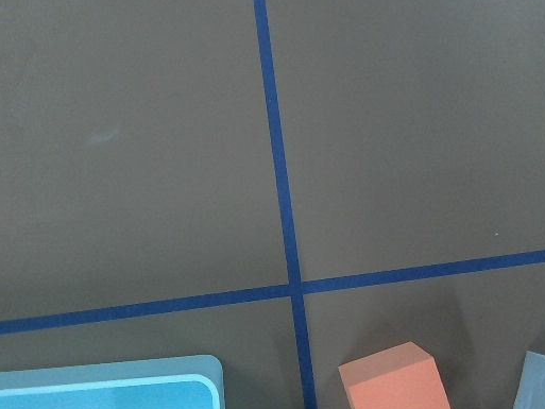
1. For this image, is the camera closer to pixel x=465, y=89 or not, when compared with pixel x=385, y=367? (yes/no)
No.
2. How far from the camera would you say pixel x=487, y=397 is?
0.391 m.
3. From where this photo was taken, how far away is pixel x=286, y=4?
0.414 m.
